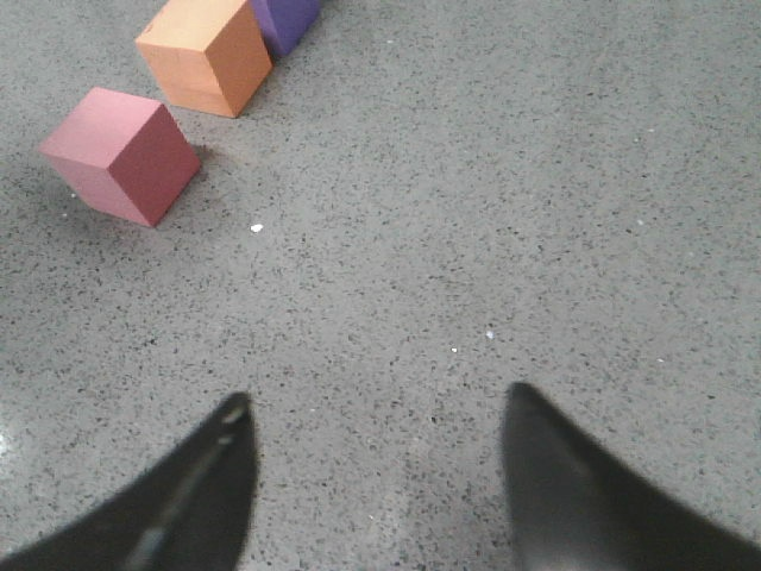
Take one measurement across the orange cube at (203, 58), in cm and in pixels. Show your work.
True size ≈ 8.9 cm
Opposite edges: (144, 58), (269, 58)
Size in pixels = 269 − 144 = 125 px
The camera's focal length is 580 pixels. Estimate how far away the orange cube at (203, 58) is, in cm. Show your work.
Depth = focal length × true size / size in pixels = 580 × 8.9 / 125 = 41.3 cm
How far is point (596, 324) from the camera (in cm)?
31.0
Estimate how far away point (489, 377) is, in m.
0.304
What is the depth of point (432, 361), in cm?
31.4
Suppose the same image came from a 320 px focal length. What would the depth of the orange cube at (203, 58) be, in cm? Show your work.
Depth = focal length × true size / size in pixels = 320 × 8.9 / 125 = 22.8 cm
